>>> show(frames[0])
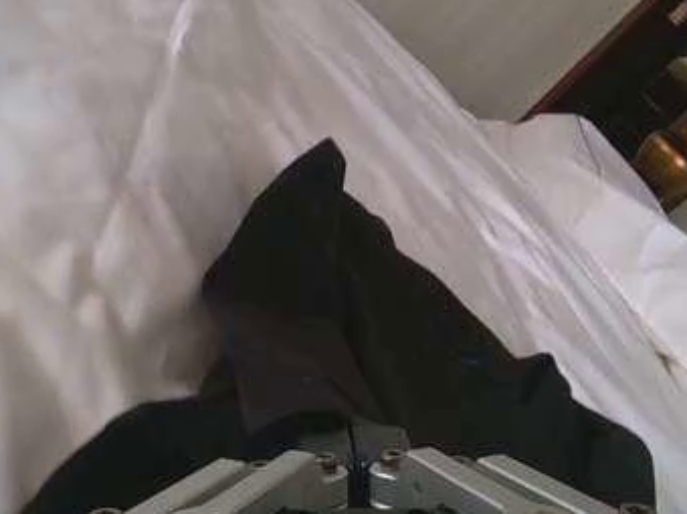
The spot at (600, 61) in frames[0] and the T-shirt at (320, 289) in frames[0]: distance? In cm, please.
around 344.9 centimetres

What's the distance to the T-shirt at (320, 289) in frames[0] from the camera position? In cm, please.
around 36.8 centimetres

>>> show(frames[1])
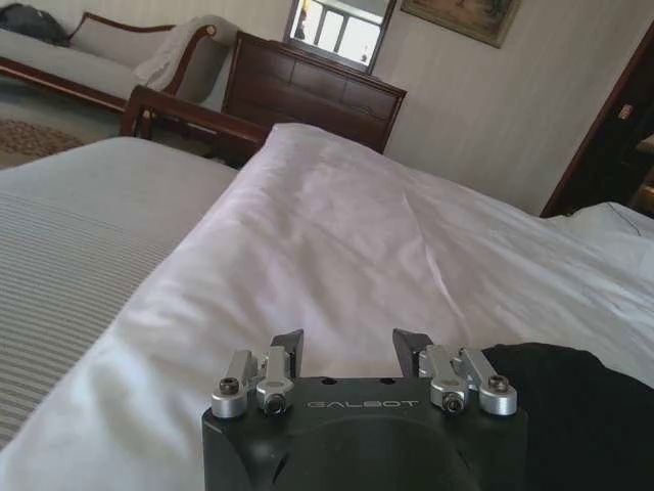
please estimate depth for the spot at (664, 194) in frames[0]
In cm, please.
around 251.8 centimetres

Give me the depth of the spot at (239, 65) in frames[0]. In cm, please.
around 59.3 centimetres

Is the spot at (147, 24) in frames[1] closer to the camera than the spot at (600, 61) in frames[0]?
yes

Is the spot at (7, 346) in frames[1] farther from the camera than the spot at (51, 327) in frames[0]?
yes

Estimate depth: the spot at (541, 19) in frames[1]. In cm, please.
around 290.3 centimetres

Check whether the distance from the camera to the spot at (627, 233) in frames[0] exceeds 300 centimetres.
no

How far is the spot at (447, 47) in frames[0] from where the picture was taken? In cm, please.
around 355.3 centimetres

